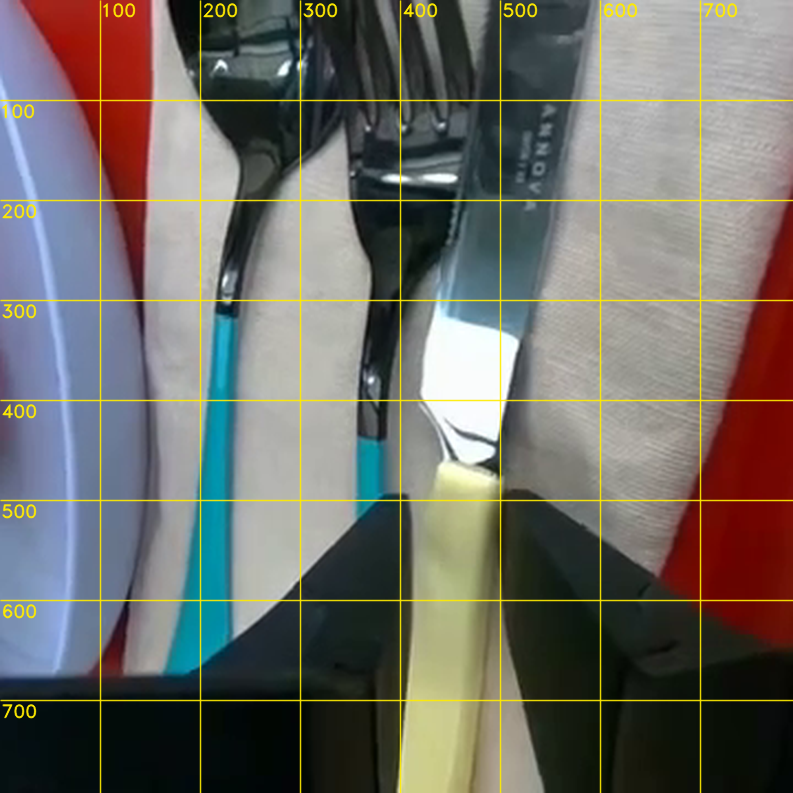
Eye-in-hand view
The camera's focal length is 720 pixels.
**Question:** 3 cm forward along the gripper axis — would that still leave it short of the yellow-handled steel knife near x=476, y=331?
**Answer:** no

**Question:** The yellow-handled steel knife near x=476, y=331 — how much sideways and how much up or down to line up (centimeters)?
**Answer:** right 0.4 / up 2.7

